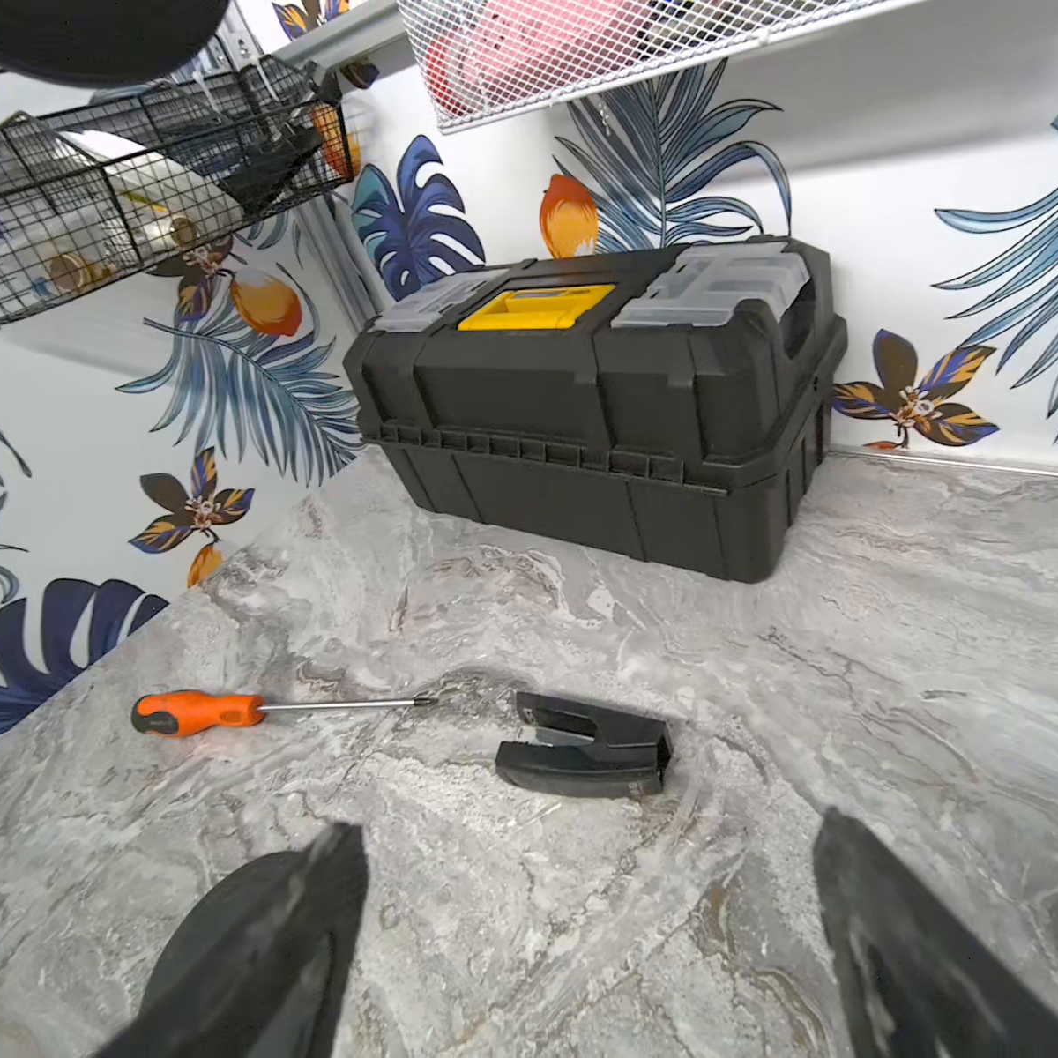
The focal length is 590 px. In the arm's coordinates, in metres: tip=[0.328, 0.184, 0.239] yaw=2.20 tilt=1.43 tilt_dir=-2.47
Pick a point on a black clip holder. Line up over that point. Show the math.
Black clip holder: pixel (582, 756)
Spot straight below the gripper: below the picture
Gap right in the picture ~ -0.060 m
Gap up in the picture ~ 0.159 m
Picture right, in the arm's axes = (cos(yaw), sin(yaw)) = (cos(2.20), sin(2.20)) = (-0.589, 0.808)
Picture up, in the arm's axes = (-sin(yaw), cos(yaw)) = (-0.808, -0.589)
Move = gap right * picture right + gap up * picture up = -0.060 * (-0.589, 0.808) + 0.159 * (-0.808, -0.589) = (-0.093, -0.142) m
New position = tip + move = (0.328, 0.184) + (-0.093, -0.142) = (0.235, 0.042) m
Length of the move = sqrt((-0.093)**2 + (-0.142)**2) = 0.170 m
Lined up to begin with (within 0.02 m)? 0.170 >= 0.02, so no
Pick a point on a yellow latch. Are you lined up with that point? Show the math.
Yellow latch: pixel (538, 309)
Spot straight below the gripper: below the picture
Gap right in the picture ~ -0.063 m
Gap up in the picture ~ 0.427 m
Picture right, in the arm's axes = (cos(yaw), sin(yaw)) = (cos(2.20), sin(2.20)) = (-0.589, 0.808)
Picture up, in the arm's axes = (-sin(yaw), cos(yaw)) = (-0.808, -0.589)
Move = gap right * picture right + gap up * picture up = -0.063 * (-0.589, 0.808) + 0.427 * (-0.808, -0.589) = (-0.308, -0.302) m
New position = tip + move = (0.328, 0.184) + (-0.308, -0.302) = (0.020, -0.118) m
Length of the move = sqrt((-0.308)**2 + (-0.302)**2) = 0.431 m
Lined up (within 0.02 m)? 0.431 >= 0.02, so no
